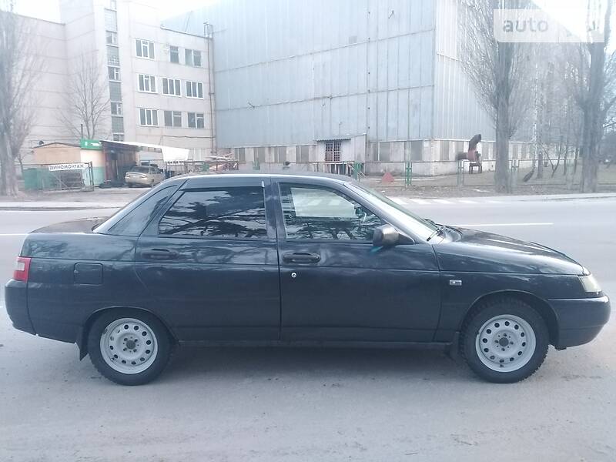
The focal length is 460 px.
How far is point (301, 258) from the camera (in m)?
2.891
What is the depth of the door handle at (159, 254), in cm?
294.6
